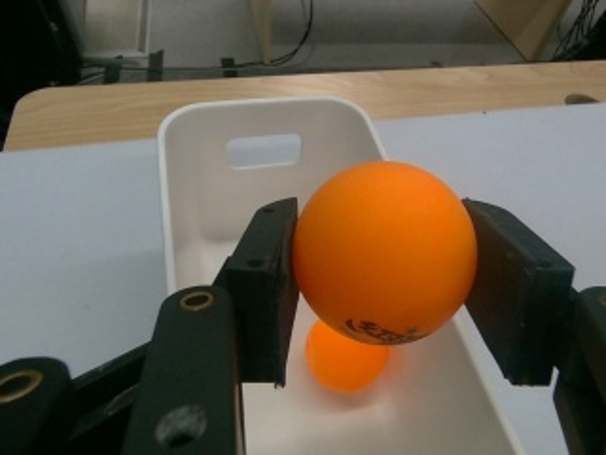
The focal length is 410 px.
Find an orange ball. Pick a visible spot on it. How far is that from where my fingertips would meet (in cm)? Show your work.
Where the fingertips would meet: at (373, 234), depth ≈ 11.2 cm
Orange ball: at (347, 363), depth ≈ 20.1 cm
Ahead = object depth - fingertip depth = 20.1 - 11.2 = 8.9 cm
Right of the fingertips ≈ -0.5 cm
Down from the fingertips ≈ 6.4 cm
Straight-line distance = √(ahead² + right² + down²) = √(8.9² + (-0.5)² + 6.4²) = 11.0 cm
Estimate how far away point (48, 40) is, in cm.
117.7
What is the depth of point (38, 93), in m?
0.36
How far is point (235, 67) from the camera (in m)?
1.57
